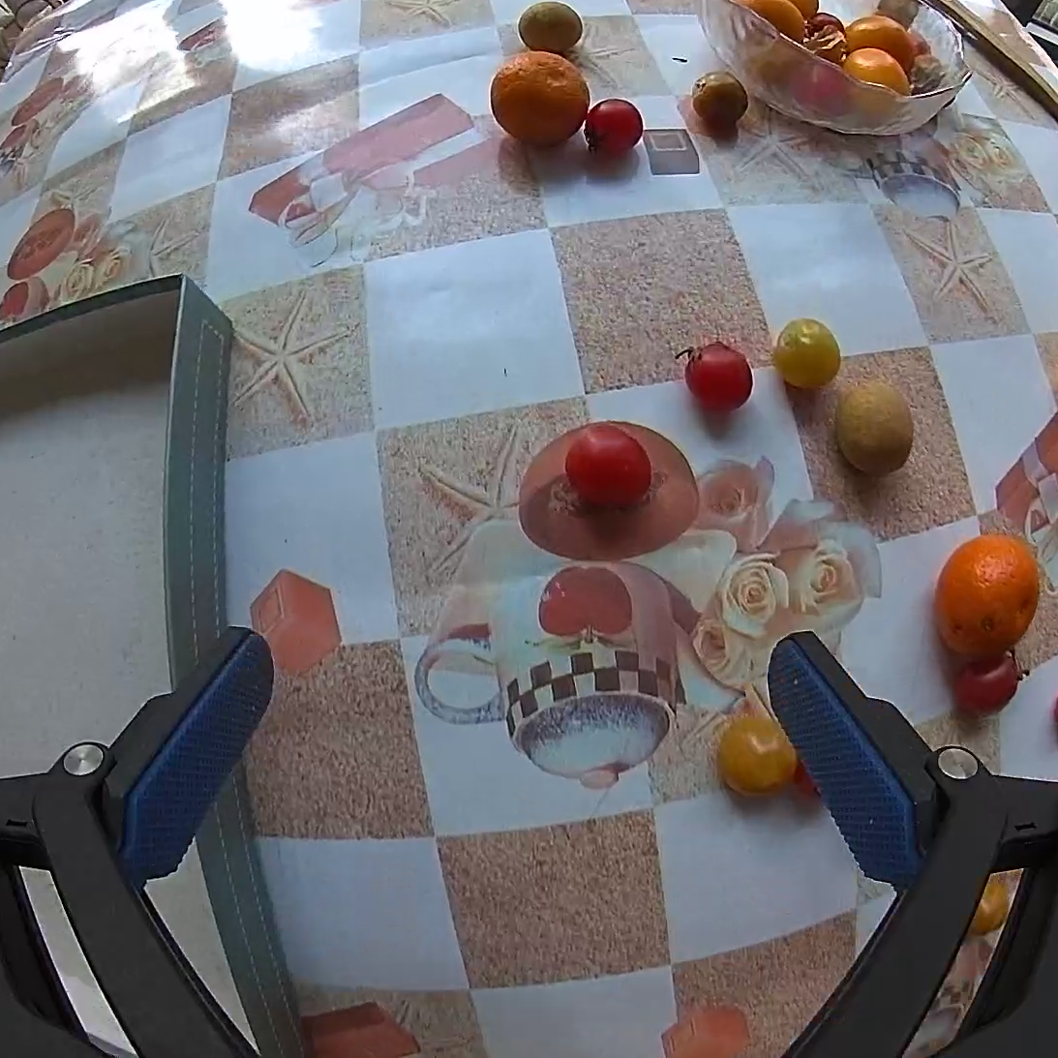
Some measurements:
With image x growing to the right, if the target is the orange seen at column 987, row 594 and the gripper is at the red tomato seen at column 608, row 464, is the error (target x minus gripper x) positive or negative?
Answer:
Positive.
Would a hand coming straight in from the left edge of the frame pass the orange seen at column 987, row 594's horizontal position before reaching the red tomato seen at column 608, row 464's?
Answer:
No.
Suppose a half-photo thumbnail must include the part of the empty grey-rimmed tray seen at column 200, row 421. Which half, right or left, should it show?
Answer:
Left.
